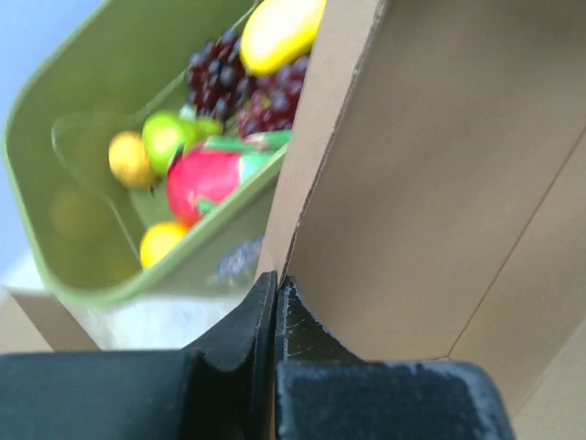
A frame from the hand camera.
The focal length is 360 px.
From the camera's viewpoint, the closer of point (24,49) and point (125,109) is point (24,49).
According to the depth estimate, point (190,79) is 41.9 cm from the camera.
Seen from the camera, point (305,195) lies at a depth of 12.3 cm.
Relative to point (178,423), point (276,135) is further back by 28.2 cm.
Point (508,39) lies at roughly 16.4 cm from the camera.
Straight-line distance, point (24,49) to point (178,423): 45.6 cm.
